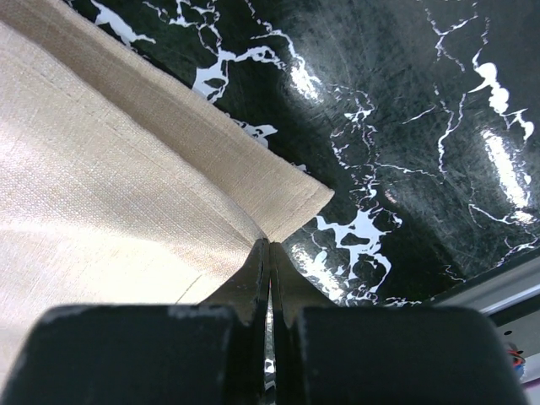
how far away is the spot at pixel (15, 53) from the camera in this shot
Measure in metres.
Around 0.124 m
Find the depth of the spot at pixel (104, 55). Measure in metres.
Around 0.129 m
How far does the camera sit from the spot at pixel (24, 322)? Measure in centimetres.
Around 21.6 cm
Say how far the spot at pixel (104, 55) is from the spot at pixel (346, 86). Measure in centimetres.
Around 10.0 cm
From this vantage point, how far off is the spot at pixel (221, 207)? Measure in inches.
Around 6.3 in
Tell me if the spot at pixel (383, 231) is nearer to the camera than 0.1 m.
No
